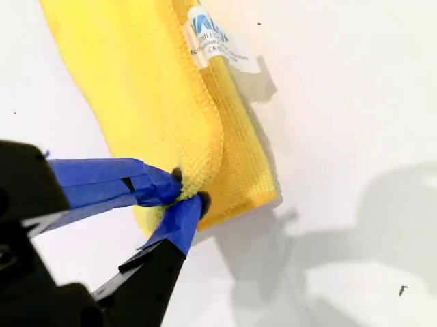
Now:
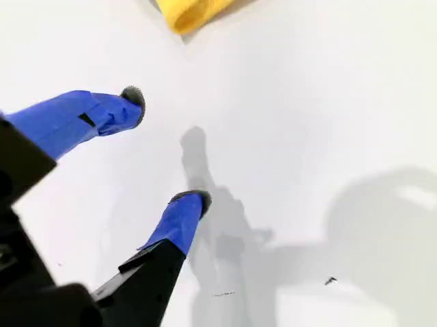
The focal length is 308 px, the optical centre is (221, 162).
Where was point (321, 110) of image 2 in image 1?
[318, 119]
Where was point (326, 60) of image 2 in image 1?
[305, 79]
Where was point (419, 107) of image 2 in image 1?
[400, 89]
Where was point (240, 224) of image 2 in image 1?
[283, 246]
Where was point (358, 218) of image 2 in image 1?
[389, 199]
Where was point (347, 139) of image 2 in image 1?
[350, 136]
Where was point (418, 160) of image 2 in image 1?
[418, 131]
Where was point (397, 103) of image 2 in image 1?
[379, 92]
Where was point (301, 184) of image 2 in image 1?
[326, 188]
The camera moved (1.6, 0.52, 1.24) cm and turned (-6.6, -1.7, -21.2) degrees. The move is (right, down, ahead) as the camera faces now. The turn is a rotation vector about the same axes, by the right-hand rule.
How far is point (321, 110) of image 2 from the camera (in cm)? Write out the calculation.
In image 1: (318, 119)
Lens distortion: small
With the camera's turn undone = (318, 119) rotated by (6.6, 1.7, 21.2) degrees = (345, 123)
Disparity in x = 345 - 321 = 24 px
Pixels from centre = 345 - 221 = 124 px
Depth = (focal length * move right - pixels from centre * move ahead) / disparity = (308 * 1.6 - 124 * 1.24) / 24 = (492.8 - 153.76) / 24 = 339.04 / 24 = 14.1 cm
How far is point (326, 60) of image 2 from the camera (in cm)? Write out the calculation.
In image 1: (305, 79)
Lens distortion: small
With the camera's turn undone = (305, 79) rotated by (6.6, 1.7, 21.2) degrees = (350, 79)
Disparity in x = 350 - 326 = 24 px
Pixels from centre = 350 - 221 = 129 px
Depth = (focal length * move right - pixels from centre * move ahead) / disparity = (308 * 1.6 - 129 * 1.24) / 24 = (492.8 - 159.96) / 24 = 332.84 / 24 = 13.9 cm
